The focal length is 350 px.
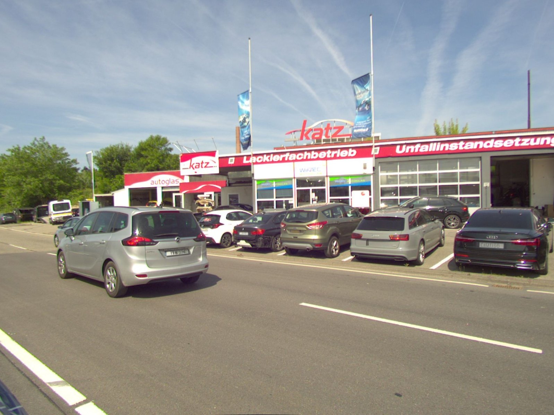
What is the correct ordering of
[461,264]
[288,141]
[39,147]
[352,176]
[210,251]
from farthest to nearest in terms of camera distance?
[39,147], [288,141], [352,176], [461,264], [210,251]

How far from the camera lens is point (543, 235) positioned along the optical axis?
7.40 meters

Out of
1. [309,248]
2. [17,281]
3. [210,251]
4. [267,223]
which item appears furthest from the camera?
[267,223]

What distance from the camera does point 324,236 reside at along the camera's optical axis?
10720mm

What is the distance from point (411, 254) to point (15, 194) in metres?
58.7

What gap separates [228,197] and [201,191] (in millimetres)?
3503

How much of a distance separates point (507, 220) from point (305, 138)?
20.7 m

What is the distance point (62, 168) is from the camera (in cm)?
5251

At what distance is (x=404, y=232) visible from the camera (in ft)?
29.8

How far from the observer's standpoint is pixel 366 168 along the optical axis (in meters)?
20.7

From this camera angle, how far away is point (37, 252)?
1417 centimetres

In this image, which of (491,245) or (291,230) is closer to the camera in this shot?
(491,245)

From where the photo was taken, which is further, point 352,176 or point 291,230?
point 352,176

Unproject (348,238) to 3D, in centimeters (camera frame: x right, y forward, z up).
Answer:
(204, 992, -85)

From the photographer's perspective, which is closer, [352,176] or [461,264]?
[461,264]

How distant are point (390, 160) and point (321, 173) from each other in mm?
4010

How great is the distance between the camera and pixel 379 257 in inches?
364

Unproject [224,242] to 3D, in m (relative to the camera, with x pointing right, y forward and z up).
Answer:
(-0.90, 5.82, -0.58)

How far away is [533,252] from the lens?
7.49m

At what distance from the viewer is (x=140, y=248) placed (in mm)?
5370

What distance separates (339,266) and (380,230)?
1444 mm

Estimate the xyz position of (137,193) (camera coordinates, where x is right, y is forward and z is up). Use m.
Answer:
(-16.63, 40.63, 1.62)

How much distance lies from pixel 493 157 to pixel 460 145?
1.86 meters
